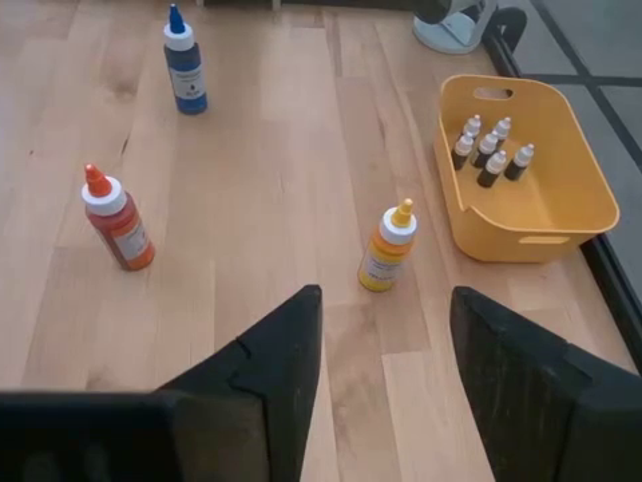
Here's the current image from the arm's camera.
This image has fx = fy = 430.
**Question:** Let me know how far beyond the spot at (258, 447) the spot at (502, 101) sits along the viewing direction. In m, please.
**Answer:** 0.418 m.

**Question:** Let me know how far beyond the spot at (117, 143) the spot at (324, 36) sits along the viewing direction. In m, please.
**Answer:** 0.139 m.

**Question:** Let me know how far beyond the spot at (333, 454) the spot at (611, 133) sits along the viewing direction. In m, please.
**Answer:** 1.517 m.

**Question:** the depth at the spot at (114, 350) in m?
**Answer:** 0.358 m.

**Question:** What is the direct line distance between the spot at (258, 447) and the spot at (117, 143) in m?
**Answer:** 0.476 m.

